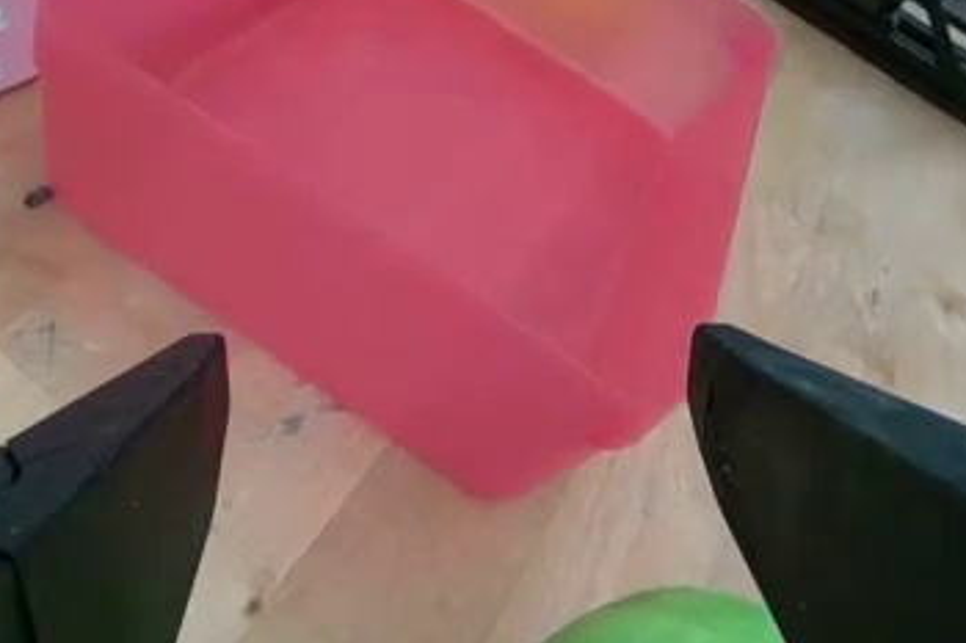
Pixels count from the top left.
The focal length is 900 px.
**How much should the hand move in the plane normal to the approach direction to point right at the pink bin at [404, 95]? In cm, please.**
The sideways and vertical offset from the gripper's axis to the pink bin at [404, 95] is 0.2 cm to the right and 2.6 cm down.

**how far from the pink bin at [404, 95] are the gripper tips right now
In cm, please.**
Straight-line range from the fingertips to the pink bin at [404, 95]: 25.5 cm.

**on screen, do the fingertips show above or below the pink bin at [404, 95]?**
In the photo, the fingertips are below the pink bin at [404, 95].

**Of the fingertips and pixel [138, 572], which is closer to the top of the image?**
The fingertips are closer to the top edge than pixel [138, 572].

